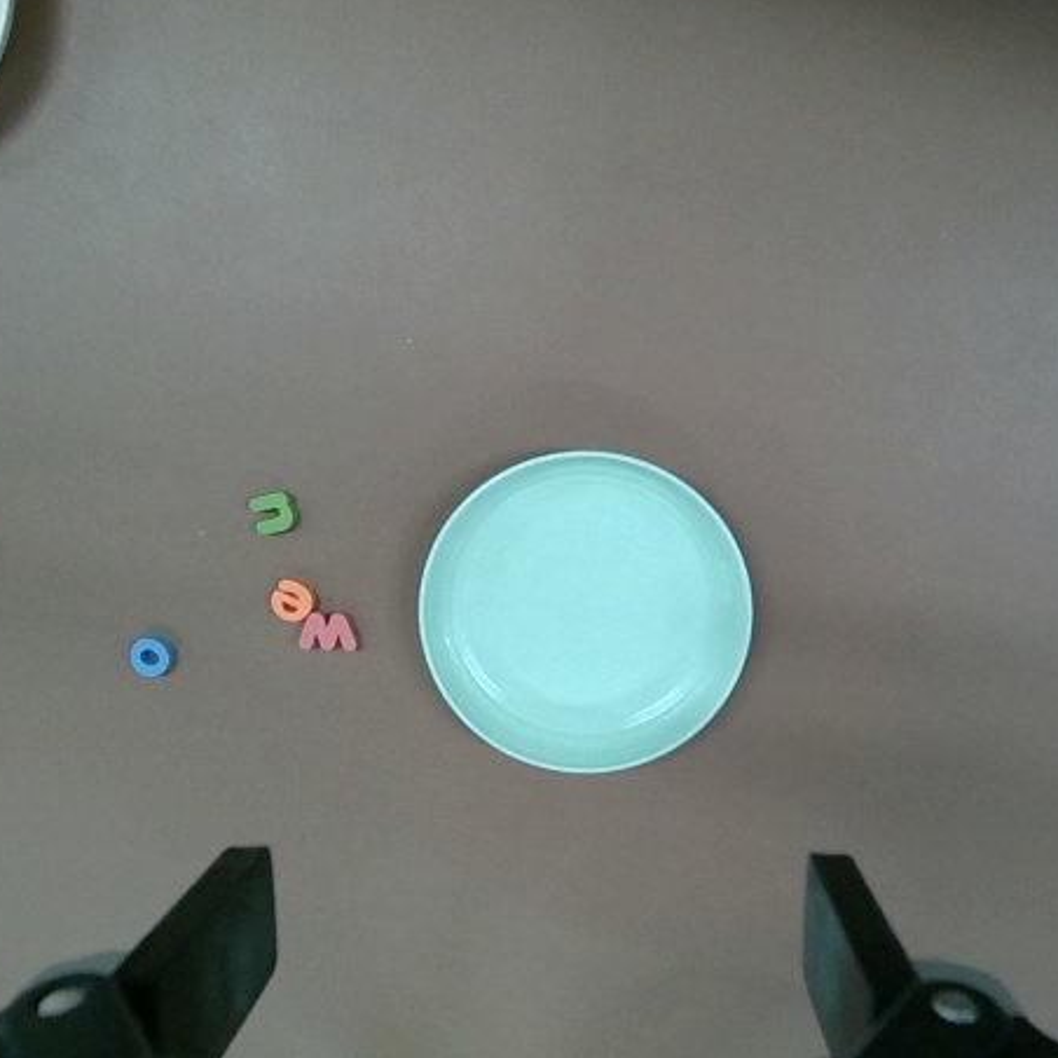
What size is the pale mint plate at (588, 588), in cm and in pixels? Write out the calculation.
True span ~ 19.9 cm
Edges: (420, 612), (752, 612)
Apparent span = 752 - 420 = 332 px
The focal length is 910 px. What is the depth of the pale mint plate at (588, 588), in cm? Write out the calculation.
Depth = focal length * true span / apparent span = 910 * 19.9 / 332 = 54.5 cm
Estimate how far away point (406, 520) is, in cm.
55.6
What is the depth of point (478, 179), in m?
0.52
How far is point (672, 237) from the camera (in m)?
0.53
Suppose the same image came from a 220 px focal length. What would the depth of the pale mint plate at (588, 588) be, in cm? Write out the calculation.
Depth = focal length * true span / apparent span = 220 * 19.9 / 332 = 13.2 cm
